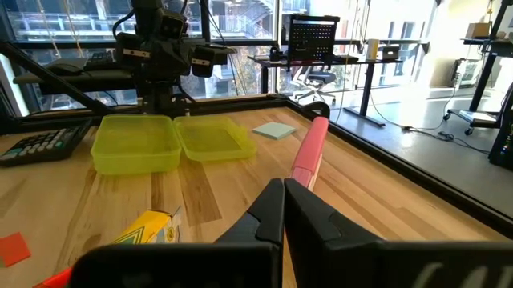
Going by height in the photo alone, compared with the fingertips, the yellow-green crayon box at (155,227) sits lower.
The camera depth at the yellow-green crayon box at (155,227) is 22.4 cm.
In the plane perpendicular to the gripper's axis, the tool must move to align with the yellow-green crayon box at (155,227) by 10.2 cm left and 9.0 cm down.
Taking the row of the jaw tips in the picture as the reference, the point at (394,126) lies above it.
